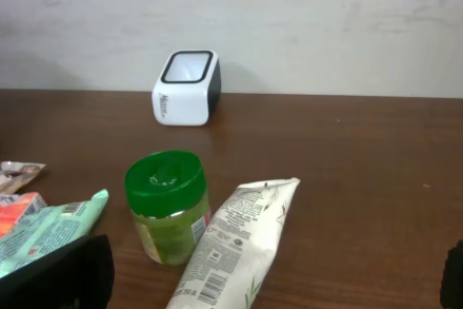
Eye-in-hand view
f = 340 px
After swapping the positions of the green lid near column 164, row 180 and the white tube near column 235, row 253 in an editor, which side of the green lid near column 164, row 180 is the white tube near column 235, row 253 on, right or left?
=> left
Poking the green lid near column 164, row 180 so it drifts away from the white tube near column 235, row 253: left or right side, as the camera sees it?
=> right
